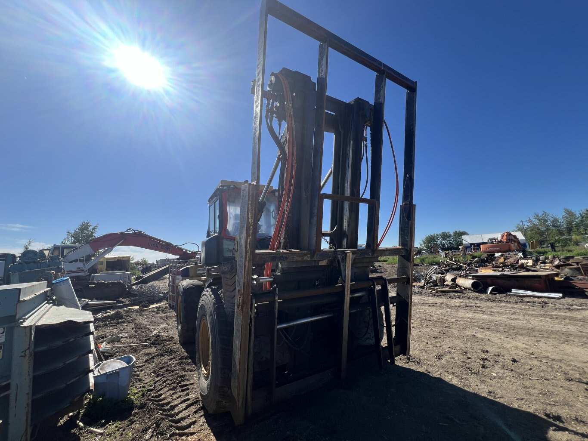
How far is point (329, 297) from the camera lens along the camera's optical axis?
3.04 m

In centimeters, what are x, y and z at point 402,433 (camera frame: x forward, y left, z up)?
(238, -92, -180)

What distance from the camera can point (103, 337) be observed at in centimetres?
627

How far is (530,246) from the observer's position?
32.7m

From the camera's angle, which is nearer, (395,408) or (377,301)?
(395,408)

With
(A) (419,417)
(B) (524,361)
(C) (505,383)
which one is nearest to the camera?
(A) (419,417)

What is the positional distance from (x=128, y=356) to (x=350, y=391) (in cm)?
297

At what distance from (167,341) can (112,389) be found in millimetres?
2425

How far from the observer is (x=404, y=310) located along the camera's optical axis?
3682 mm

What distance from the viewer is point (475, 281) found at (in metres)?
11.0

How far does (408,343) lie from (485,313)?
204 inches

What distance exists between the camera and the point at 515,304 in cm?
836

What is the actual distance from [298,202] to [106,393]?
310 centimetres

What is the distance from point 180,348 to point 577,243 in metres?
45.3

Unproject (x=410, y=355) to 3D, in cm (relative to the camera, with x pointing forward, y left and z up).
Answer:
(422, -175, -201)

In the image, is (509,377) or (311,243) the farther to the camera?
(509,377)

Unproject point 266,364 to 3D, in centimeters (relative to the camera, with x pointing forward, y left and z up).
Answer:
(278, 27, -141)

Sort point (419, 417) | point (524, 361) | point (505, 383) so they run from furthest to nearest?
point (524, 361) → point (505, 383) → point (419, 417)

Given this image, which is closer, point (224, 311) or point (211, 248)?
point (224, 311)

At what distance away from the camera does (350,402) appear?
2.79 m

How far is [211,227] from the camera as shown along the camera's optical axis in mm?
5602

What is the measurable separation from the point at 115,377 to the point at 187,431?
1.24 m

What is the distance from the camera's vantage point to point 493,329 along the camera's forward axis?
5652mm
